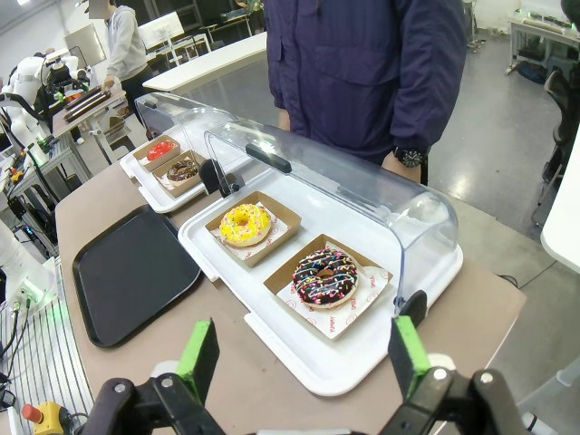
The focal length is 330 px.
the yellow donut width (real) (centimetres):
9.0
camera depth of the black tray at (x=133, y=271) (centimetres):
62.2
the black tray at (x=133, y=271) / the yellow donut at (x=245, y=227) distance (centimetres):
26.2
